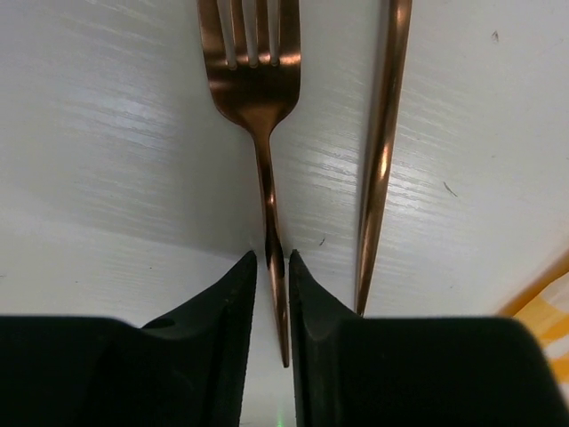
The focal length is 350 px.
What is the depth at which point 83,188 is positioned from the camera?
0.12 meters

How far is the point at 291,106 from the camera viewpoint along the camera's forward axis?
0.10 m

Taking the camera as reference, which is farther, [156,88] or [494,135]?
[494,135]

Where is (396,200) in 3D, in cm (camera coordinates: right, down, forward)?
(4.5, -0.6, 13.9)

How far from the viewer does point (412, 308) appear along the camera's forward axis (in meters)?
0.19

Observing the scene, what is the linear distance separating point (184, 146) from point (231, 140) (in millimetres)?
15

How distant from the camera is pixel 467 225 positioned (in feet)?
0.51

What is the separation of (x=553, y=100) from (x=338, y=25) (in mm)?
83

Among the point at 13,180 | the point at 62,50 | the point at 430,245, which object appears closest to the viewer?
the point at 62,50

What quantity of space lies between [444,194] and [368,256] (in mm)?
40

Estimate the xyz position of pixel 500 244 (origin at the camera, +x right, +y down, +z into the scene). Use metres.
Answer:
(0.104, 0.013, 0.166)

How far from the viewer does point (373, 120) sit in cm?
11.5

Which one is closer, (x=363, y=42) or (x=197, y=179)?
(x=363, y=42)

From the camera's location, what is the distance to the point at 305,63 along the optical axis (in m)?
0.10

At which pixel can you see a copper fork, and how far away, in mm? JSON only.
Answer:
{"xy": [258, 80], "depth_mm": 99}

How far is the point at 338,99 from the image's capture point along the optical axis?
10.9 centimetres

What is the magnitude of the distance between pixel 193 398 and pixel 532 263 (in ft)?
0.61

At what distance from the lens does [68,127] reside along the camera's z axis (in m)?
0.10
